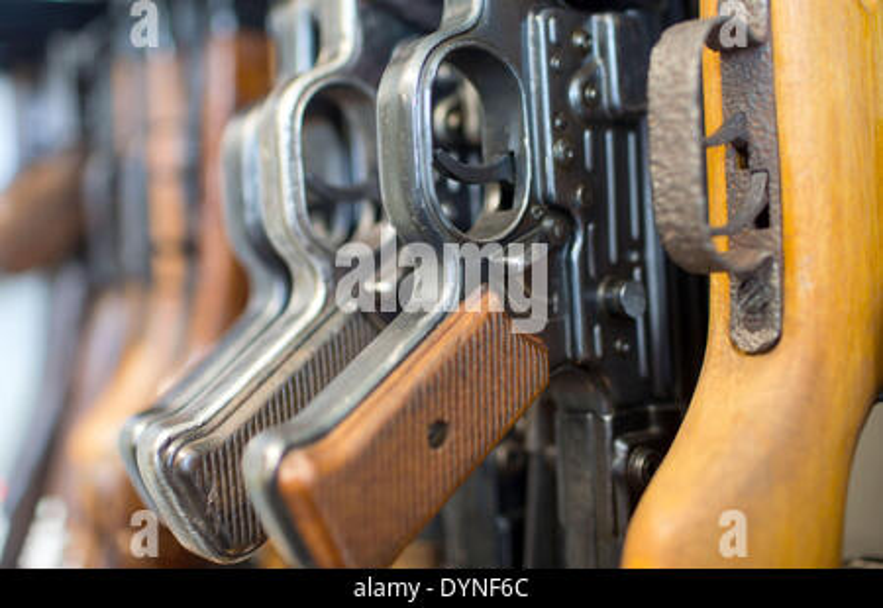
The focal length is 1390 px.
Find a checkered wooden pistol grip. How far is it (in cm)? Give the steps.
Pixel: (413, 440)
Endpoints: (303, 548), (520, 334)
Span in pixels = sqrt((520 - 303)^2 + (548 - 334)^2) = 305 px
True span: about 9.0 cm
Depth = focal length * true span / span in pixels = 1390 * 9.0 / 305 = 41.0 cm
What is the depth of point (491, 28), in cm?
45.3
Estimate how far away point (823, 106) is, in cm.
41.3
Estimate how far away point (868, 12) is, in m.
0.431
